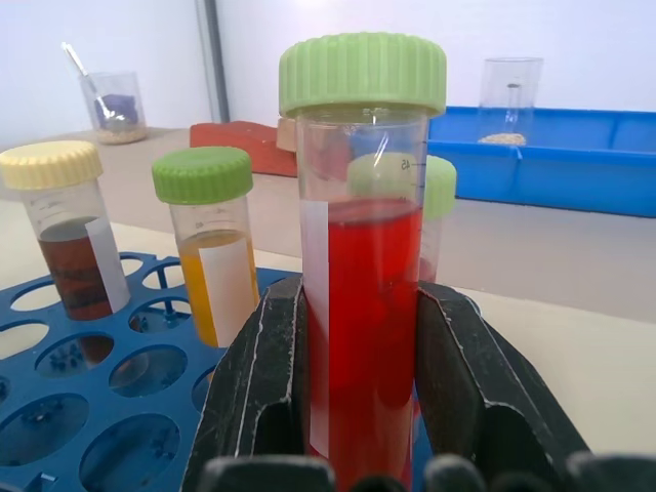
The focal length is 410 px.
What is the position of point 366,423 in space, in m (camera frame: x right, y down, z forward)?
(0.009, 0.037, 0.084)

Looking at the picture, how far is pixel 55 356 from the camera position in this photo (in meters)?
0.16

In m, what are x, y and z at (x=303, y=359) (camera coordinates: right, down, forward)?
(-0.003, 0.020, 0.071)

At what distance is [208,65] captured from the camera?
87.9 centimetres

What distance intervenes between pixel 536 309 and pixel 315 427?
0.20m

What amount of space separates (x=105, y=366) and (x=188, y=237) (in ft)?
0.20

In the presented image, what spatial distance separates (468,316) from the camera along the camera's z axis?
0.07 m

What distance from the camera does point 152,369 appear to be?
166mm

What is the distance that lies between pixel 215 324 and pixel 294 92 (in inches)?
4.34

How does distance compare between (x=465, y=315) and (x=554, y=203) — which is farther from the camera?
(x=554, y=203)

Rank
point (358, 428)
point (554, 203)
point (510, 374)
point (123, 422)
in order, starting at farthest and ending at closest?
point (554, 203), point (123, 422), point (358, 428), point (510, 374)

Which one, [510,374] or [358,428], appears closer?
[510,374]

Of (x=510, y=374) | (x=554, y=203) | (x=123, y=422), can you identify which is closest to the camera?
(x=510, y=374)

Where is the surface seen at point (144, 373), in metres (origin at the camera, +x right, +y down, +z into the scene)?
(-0.074, 0.053, 0.165)

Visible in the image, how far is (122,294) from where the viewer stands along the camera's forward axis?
0.19m

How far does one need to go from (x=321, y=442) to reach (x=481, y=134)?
0.47 m

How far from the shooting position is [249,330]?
0.07m

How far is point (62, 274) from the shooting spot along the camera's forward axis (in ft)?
0.56

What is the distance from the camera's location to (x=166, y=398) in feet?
0.45

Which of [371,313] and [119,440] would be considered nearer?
[371,313]

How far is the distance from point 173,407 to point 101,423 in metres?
0.02

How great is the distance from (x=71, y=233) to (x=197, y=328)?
0.07 meters

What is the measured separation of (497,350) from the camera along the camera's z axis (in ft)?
0.21
